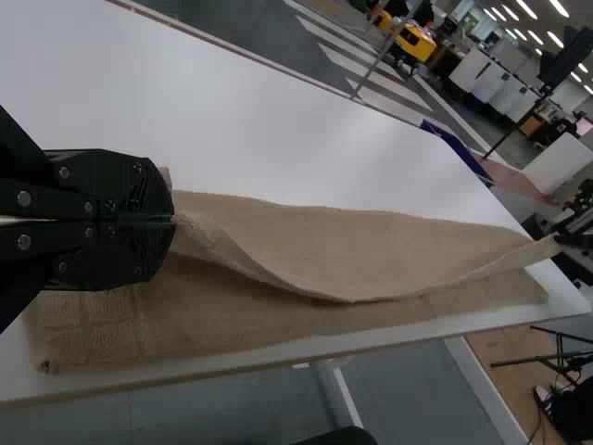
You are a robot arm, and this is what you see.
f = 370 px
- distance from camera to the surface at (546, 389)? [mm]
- Roughly 1693 mm.
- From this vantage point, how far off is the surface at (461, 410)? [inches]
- Roughly 59.1 in.
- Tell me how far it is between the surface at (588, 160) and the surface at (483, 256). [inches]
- Roughly 256.1 in.
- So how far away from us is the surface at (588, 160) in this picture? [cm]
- Roughly 549.8 cm.
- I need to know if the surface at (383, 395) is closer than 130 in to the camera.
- Yep.
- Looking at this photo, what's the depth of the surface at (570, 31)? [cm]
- Roughly 472.0 cm.
